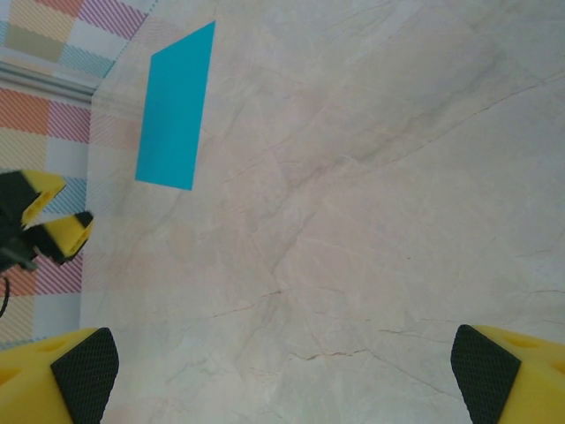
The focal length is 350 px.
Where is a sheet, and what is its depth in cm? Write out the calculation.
Position in the image: (177, 111)
Opposite edges: (163, 185), (183, 38)
Size in pixels = sqrt((183 - 163)^2 + (185 - 38)^2) = 148 px
True size: about 18.9 cm
Distance = focal length * true size / size in pixels = 350 * 18.9 / 148 = 44.7 cm
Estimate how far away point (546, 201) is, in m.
0.148
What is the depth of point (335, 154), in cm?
23.8
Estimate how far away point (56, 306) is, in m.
0.733
